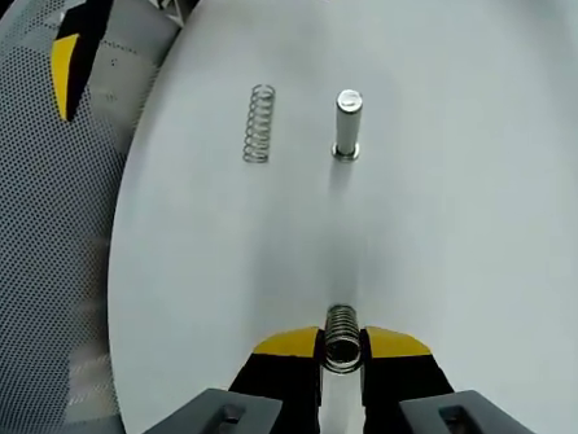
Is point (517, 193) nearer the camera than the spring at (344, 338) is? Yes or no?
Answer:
No.
